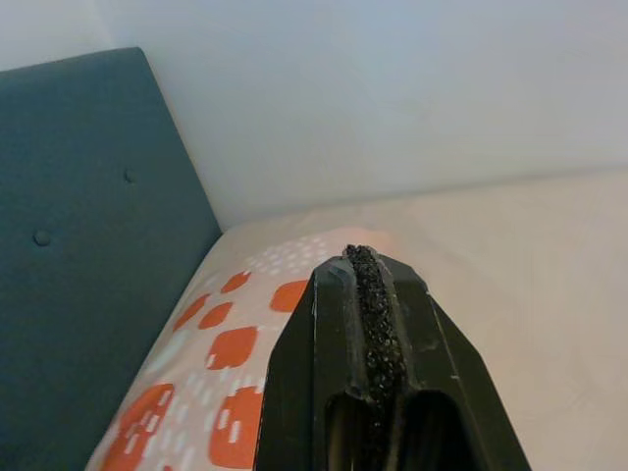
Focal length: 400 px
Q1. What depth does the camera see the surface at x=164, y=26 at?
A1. Around 80.1 cm

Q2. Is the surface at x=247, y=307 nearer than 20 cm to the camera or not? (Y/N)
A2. N

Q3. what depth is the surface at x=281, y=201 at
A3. Around 95.6 cm

